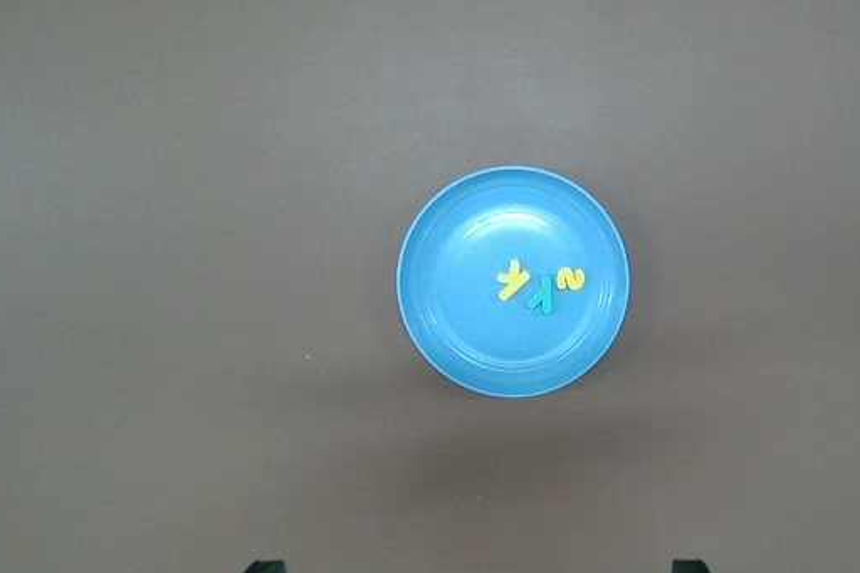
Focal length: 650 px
Estimate the camera's range to the blue plate.
Answer: 22.8 inches
Teleop here, how wide is the blue plate so I can set the jaws?
Answer: 7.9 inches
